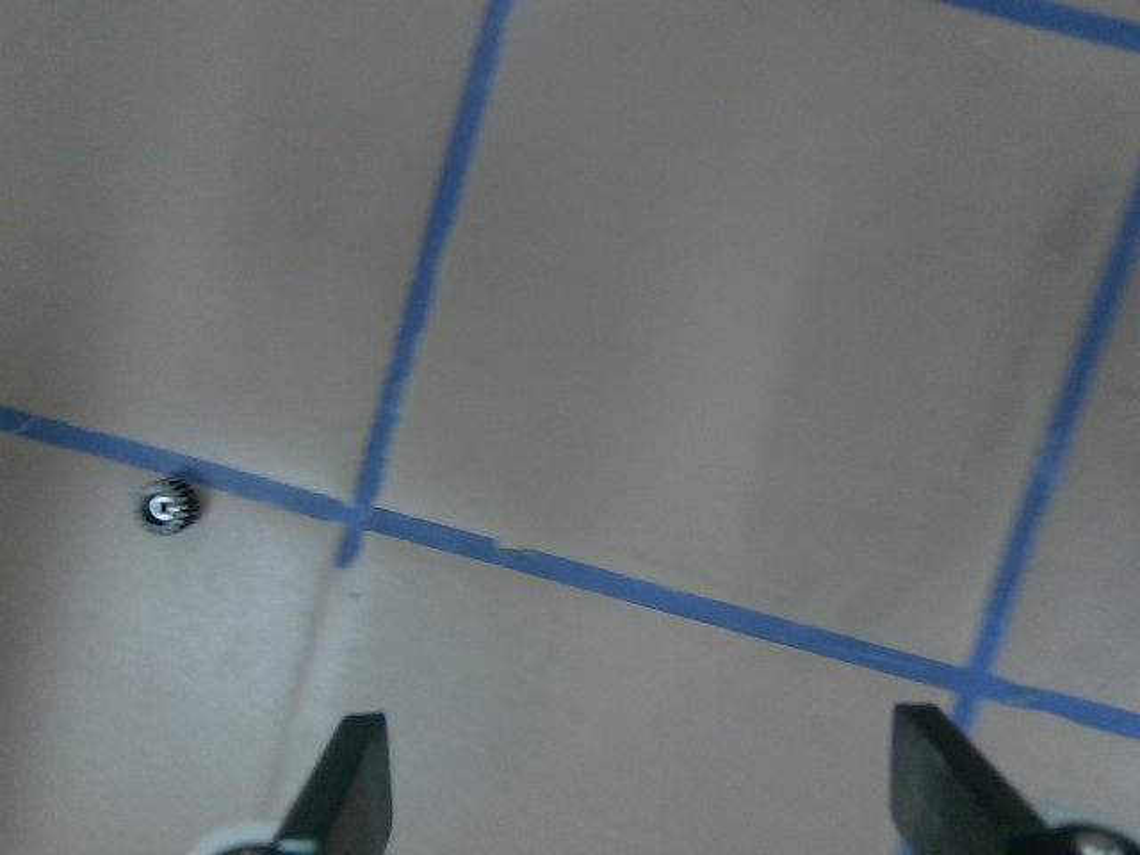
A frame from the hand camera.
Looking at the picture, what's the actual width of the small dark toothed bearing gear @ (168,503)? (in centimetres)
2.4 cm
